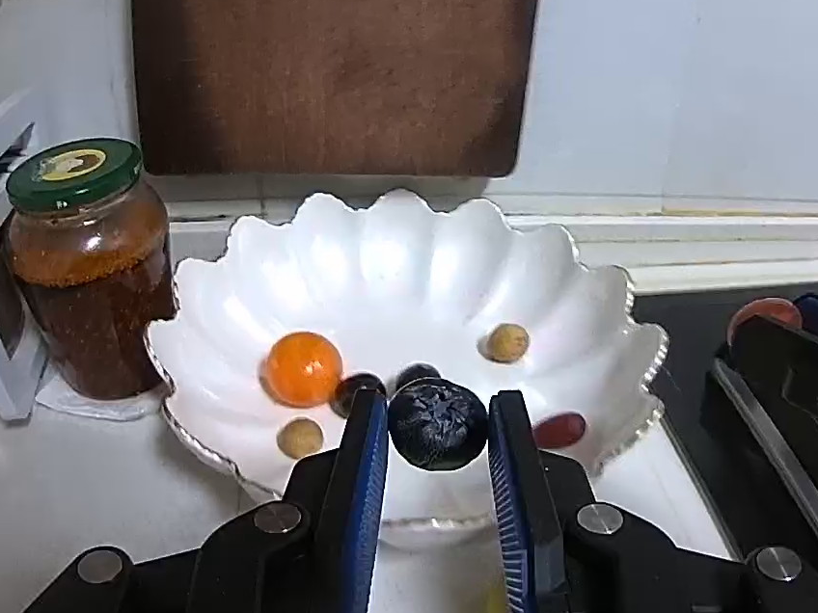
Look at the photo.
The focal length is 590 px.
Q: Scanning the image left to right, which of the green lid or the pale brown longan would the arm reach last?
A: the pale brown longan
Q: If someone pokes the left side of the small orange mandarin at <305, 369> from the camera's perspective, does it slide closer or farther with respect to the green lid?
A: farther
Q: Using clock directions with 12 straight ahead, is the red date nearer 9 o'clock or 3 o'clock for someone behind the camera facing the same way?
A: 3 o'clock
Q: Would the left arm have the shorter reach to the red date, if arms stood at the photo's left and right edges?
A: no
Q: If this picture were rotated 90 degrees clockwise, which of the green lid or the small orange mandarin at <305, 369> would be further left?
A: the small orange mandarin
